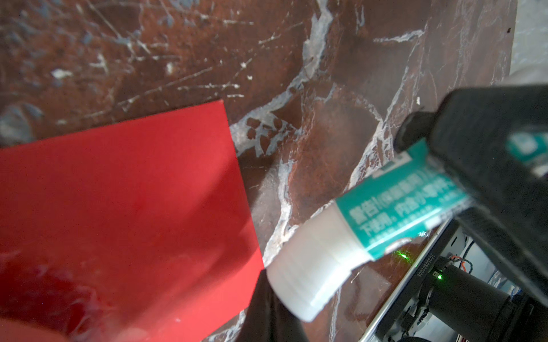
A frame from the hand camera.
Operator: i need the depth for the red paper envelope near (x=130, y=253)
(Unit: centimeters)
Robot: 7.7
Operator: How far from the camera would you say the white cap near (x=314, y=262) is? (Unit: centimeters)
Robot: 6.7
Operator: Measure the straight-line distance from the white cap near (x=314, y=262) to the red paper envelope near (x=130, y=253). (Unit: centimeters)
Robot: 7.3
